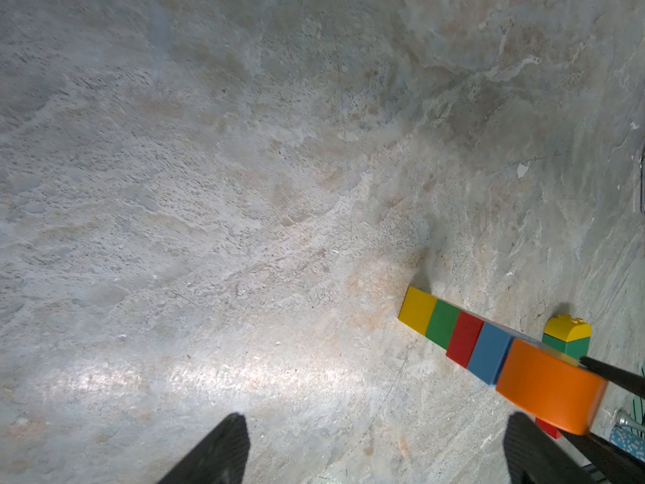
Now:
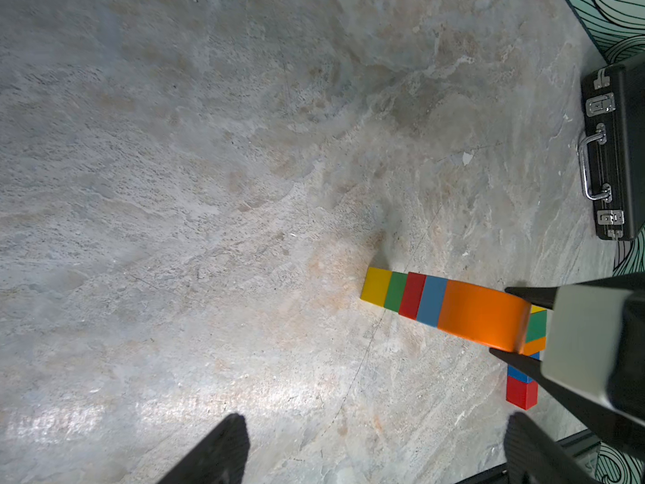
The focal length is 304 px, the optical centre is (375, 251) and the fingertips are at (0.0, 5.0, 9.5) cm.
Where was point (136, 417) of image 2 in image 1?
[170, 432]
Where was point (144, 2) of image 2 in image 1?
out of view
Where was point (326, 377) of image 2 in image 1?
[357, 398]
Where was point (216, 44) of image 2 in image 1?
[269, 43]
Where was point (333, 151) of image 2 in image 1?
[382, 162]
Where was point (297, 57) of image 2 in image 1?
[353, 58]
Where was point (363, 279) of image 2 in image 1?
[402, 299]
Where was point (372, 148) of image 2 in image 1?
[423, 158]
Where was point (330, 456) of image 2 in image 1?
[354, 475]
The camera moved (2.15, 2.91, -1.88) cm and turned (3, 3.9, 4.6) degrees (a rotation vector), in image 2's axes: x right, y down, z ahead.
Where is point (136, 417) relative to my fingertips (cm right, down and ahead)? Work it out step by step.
In image 1: (170, 432)
Lens distortion: small
With the camera's turn undone = (170, 432) rotated by (-3, -3.9, -4.6) degrees = (148, 483)
Parallax in y = 483 - 417 = 66 px
Pixels from centre = 483 - 251 = 232 px
Depth = (focal length * move down - pixels from centre * move ahead) / parallax = (304 * 2.91 - 232 * (-1.88)) / 66 = (884.64 - (-436.16)) / 66 = 1320.8 / 66 = 20.0 cm
Right of the camera: about -15.8 cm
Down from the camera: about 10.2 cm
Offset = (right, down, depth) - fingertips = (-15.8, 10.2, 20.0) - (0.0, 5.0, 9.5) = (-15.8, 5.2, 10.5) cm
If I closed now, would that point be between the fingertips? no
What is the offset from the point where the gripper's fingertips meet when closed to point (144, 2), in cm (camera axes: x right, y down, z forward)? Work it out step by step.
In image 1: out of view, so can't triangulate
Depth by eye: about 19.4 cm
Right of the camera: about -14.8 cm
Down from the camera: about -15.0 cm
Offset = (right, down, depth) - fingertips = (-14.8, -15.0, 19.4) - (0.0, 5.0, 9.5) = (-14.8, -20.0, 9.9) cm
If I closed now, would that point be between the fingertips? no
